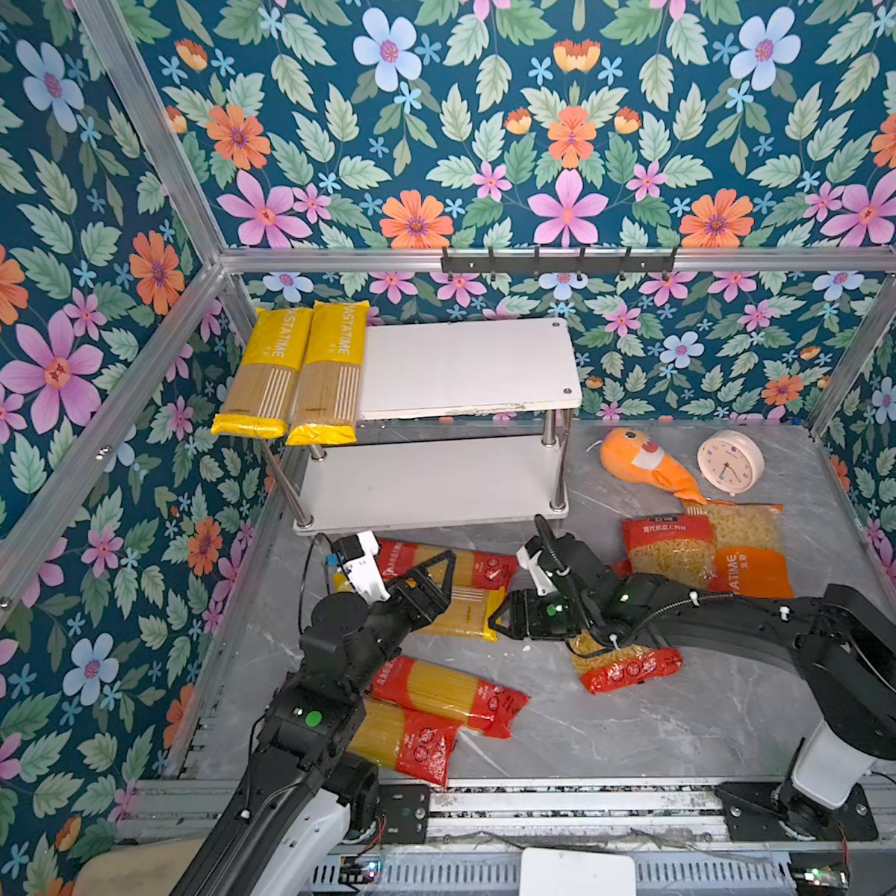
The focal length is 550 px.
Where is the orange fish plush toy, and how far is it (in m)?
(626, 450), 1.066 m
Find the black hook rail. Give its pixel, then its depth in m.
(492, 266), 0.935 m
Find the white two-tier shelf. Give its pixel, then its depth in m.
(461, 425), 1.262 m
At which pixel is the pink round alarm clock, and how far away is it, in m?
(732, 461), 1.057 m
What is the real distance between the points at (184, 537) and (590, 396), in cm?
81.8
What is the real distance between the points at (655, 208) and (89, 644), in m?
1.04
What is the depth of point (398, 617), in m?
0.66
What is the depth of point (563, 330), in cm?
88.8
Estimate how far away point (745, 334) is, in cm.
108.8
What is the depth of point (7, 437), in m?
0.60
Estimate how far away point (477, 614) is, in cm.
93.2
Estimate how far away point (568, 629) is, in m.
0.73
